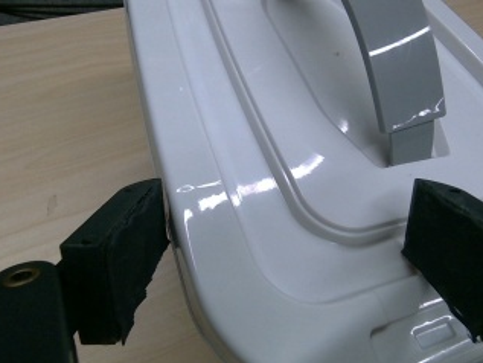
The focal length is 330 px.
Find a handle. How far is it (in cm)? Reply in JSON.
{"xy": [399, 69], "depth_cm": 12.3}
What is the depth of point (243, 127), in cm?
14.9
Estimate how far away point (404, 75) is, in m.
0.123
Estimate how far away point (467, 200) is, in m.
0.082
